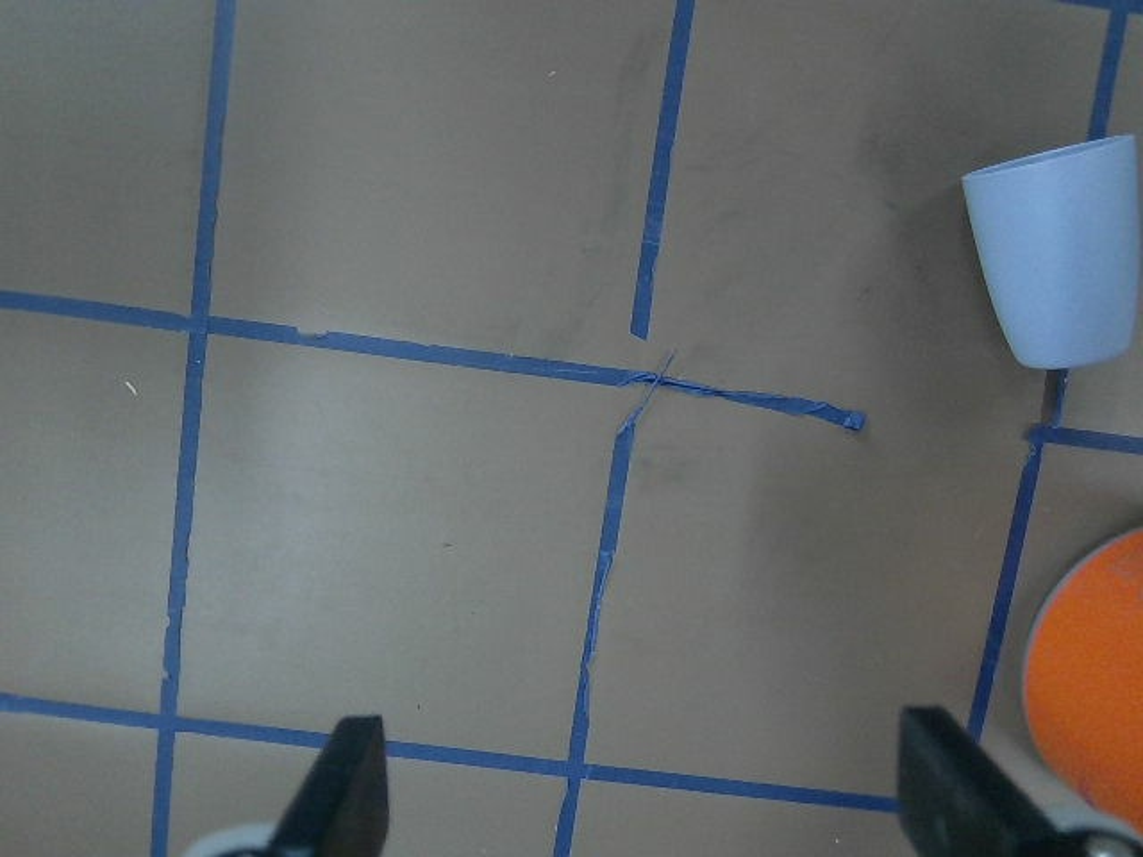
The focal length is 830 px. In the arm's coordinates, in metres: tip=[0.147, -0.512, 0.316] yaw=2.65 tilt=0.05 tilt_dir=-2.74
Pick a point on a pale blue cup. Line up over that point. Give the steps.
Pale blue cup: pixel (1054, 215)
Where the gripper would land: (585, 493)
Offset right in the image ≈ 0.231 m
Offset up in the image ≈ 0.139 m
Image right, in the arm's axes = (cos(yaw), sin(yaw)) = (cos(2.65), sin(2.65)) = (-0.882, 0.472)
Image up, in the arm's axes = (-sin(yaw), cos(yaw)) = (-0.472, -0.882)
Move = offset right * image right + offset up * image up = 0.231 * (-0.882, 0.472) + 0.139 * (-0.472, -0.882) = (-0.269, -0.014) m
New position = tip + move = (0.147, -0.512) + (-0.269, -0.014) = (-0.122, -0.526) m
Length of the move = sqrt((-0.269)^2 + (-0.014)^2) = 0.269 m
Lined up to begin with (within 0.02 m)? 0.269 >= 0.02, so no
